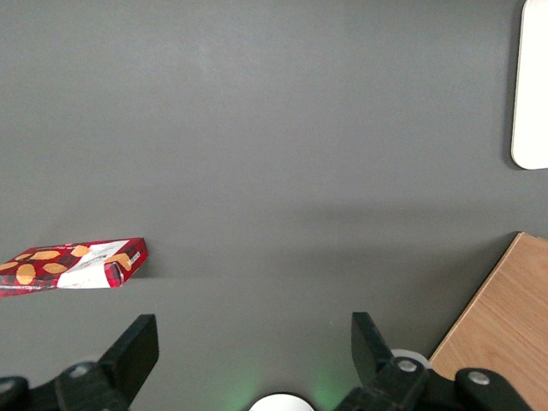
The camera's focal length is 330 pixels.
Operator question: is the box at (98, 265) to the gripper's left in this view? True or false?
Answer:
True.
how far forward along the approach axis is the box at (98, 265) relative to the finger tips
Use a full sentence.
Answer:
The box at (98, 265) lies ahead of the gripper tips, along the gripper axis, by 33.7 cm.
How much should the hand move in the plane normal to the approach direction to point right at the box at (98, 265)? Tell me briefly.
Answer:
You'd move 26.1 cm left and 8.9 cm down.
